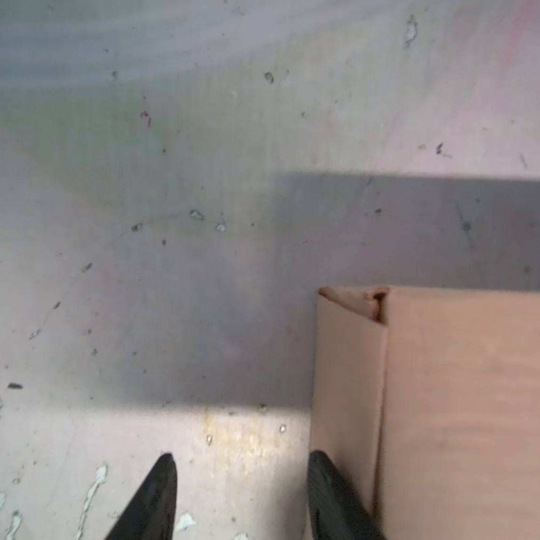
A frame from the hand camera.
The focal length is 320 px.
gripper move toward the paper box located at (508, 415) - right 64 mm, up 28 mm, back 8 mm
